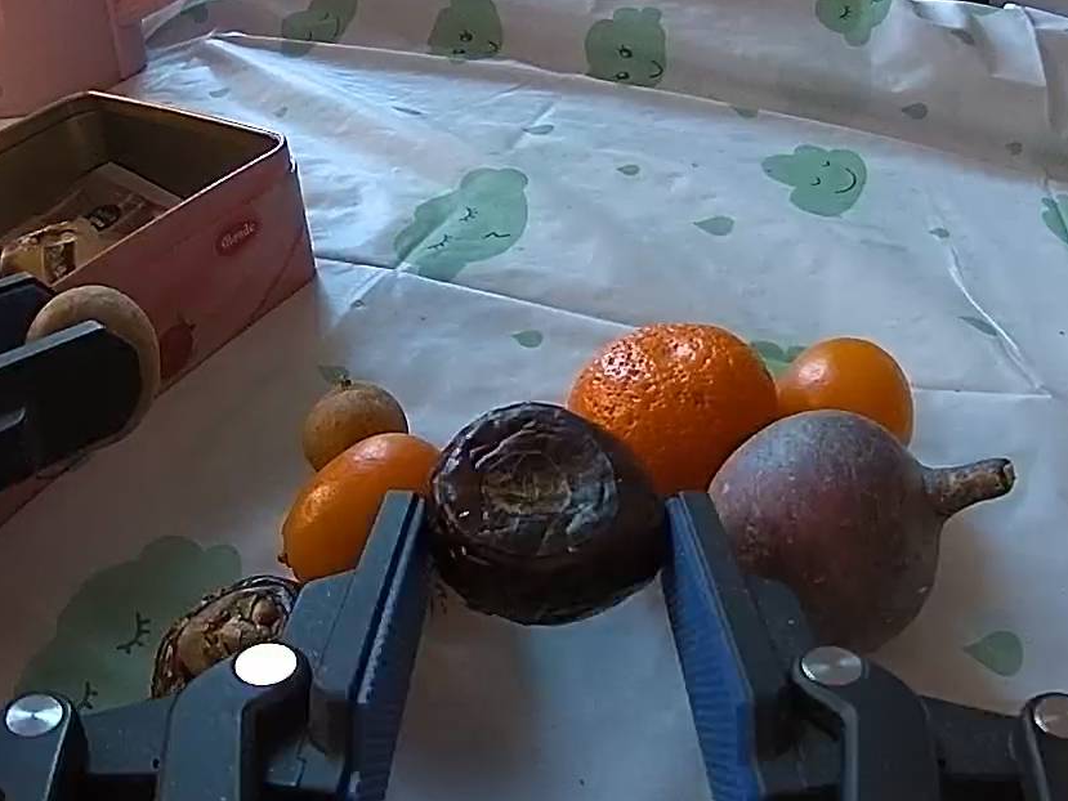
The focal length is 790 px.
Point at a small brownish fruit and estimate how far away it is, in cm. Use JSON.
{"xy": [354, 421], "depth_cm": 17.4}
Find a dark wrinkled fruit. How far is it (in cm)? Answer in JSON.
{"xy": [541, 511], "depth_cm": 10.9}
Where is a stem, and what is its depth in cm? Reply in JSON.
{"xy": [974, 484], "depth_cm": 12.4}
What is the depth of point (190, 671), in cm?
12.1
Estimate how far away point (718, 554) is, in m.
0.098
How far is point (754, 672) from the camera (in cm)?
7.6
